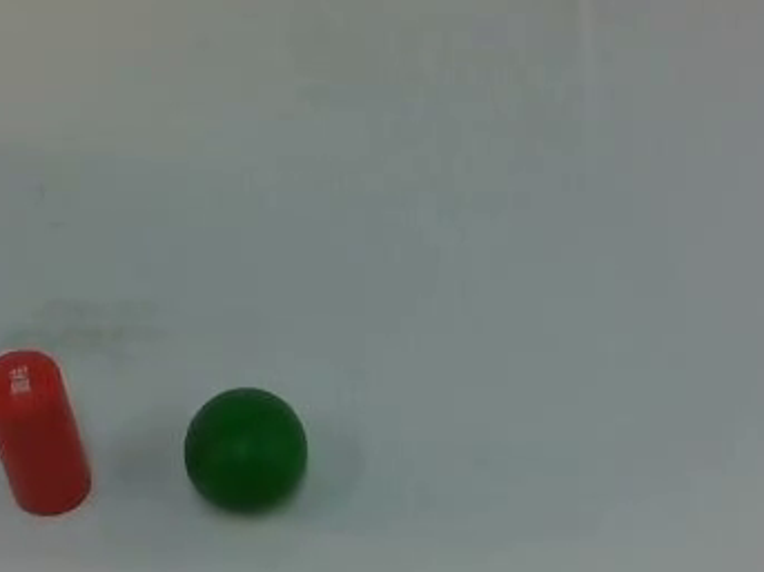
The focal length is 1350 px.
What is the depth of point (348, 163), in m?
0.608
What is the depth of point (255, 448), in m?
0.460
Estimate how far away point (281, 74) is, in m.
0.653
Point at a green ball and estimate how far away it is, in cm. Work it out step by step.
Pixel: (246, 448)
Edges: (246, 388), (246, 513)
Apparent size = 513 − 388 = 125 px
True size ≈ 4.4 cm
Distance = focal length × true size ÷ apparent size = 1350 × 4.4 ÷ 125 = 47.5 cm
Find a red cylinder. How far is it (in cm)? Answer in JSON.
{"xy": [23, 403], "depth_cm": 44.6}
